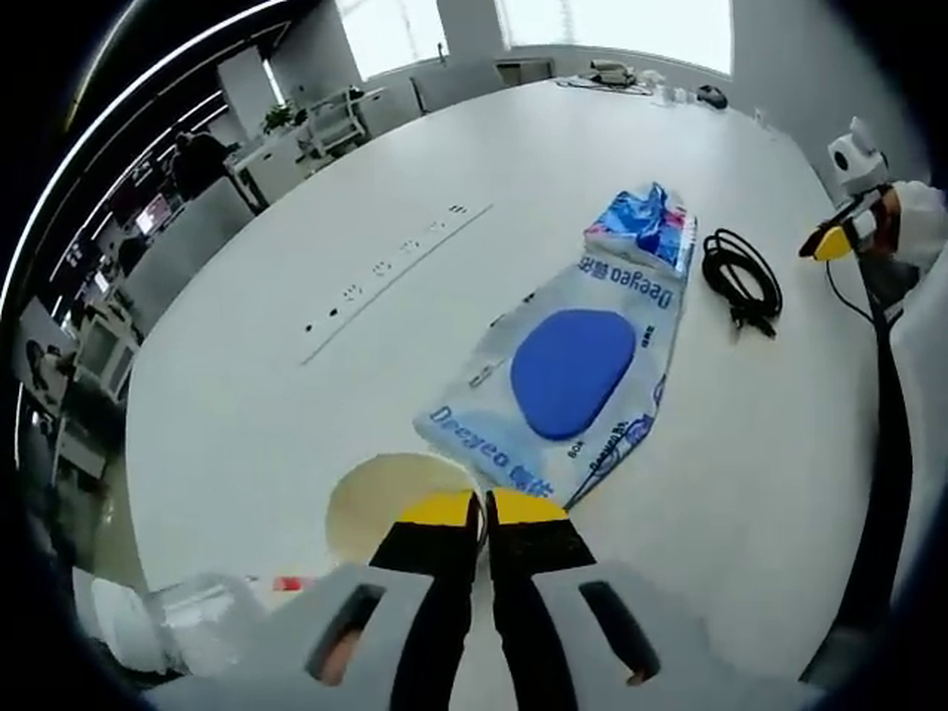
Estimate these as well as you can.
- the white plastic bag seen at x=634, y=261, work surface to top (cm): 3.0
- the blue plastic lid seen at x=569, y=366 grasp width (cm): 7.0
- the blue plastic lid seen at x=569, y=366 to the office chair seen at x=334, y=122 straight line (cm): 321.8
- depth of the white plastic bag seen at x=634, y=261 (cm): 23.6
